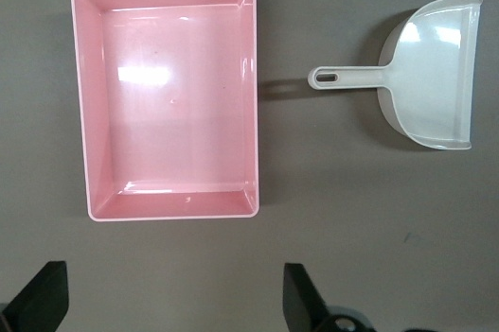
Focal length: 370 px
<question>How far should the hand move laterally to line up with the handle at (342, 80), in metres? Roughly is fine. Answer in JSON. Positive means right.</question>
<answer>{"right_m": 0.21}</answer>
